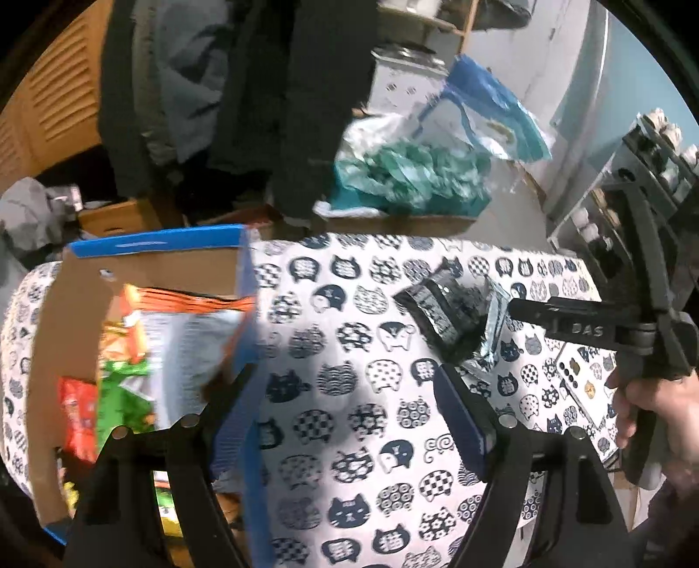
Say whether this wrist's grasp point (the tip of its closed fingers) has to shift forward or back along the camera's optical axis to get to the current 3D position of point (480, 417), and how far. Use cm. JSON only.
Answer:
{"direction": "back", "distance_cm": 5.7}

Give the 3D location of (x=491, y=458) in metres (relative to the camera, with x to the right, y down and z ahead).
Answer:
(0.042, 0.048, 0.059)

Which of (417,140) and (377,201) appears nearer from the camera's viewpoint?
(377,201)

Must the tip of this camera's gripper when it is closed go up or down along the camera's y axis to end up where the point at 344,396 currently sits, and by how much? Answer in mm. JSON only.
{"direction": "down", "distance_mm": 61}

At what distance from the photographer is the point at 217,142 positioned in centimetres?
41.1

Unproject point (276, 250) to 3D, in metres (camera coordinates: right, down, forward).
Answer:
(-0.086, -0.054, 0.311)

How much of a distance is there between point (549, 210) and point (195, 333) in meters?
1.67

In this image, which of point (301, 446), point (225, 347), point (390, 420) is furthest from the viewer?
point (390, 420)

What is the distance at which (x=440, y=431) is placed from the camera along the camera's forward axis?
24.8 cm

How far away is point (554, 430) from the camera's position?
25.7 centimetres

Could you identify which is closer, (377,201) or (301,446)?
(301,446)

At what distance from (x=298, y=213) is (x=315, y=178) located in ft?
0.22

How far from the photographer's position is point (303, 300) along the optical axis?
28.8 centimetres

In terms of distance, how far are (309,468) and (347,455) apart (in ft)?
0.12

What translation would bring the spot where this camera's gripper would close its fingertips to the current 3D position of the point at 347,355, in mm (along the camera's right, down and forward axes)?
(0, 25, 130)

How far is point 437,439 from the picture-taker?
24.3 centimetres

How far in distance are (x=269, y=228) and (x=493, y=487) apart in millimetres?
646

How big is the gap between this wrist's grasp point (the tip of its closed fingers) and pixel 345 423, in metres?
0.13

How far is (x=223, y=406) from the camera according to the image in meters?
0.08

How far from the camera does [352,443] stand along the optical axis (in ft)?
0.72

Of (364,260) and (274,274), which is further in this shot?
(364,260)

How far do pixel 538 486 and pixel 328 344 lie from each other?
1.056ft

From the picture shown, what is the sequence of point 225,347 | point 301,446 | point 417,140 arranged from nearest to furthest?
point 225,347 < point 301,446 < point 417,140

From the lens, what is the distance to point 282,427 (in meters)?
0.22

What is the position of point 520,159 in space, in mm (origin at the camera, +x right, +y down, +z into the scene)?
(304, -238, 354)

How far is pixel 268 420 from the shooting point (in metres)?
0.23
